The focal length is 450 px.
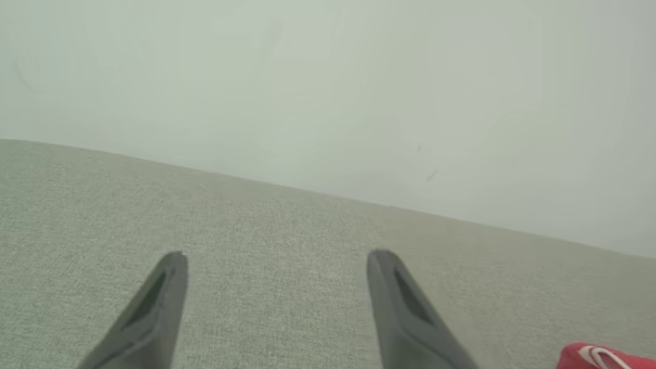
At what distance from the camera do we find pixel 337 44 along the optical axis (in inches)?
23.88

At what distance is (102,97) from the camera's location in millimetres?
583

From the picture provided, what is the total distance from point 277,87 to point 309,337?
1.379ft

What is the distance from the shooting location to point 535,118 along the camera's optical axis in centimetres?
67.1

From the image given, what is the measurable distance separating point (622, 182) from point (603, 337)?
455 millimetres

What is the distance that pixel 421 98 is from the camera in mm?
643

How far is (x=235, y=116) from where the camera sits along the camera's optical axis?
0.618 m

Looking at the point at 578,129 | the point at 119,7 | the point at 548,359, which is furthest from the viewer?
the point at 578,129

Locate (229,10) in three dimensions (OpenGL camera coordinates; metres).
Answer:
(-0.122, 0.212, -0.575)

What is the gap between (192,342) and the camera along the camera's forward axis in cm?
23.1

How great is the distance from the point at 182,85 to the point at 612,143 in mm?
608

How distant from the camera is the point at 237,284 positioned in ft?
0.938

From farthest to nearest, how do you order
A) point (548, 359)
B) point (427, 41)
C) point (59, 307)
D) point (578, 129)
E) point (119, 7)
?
point (578, 129)
point (427, 41)
point (119, 7)
point (548, 359)
point (59, 307)

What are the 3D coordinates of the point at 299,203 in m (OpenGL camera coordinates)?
(-0.027, -0.018, -0.436)

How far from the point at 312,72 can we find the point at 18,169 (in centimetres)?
37.1

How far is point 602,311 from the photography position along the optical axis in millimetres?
384

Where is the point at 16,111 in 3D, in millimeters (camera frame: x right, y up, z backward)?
(-415, 101, -570)

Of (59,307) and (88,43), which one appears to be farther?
(88,43)

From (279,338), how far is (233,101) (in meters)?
0.425

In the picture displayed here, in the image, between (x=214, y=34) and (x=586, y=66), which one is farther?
(x=586, y=66)

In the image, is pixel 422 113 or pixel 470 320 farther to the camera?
pixel 422 113

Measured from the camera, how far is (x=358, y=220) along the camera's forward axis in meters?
0.431

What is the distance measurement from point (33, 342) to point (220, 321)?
0.327 feet
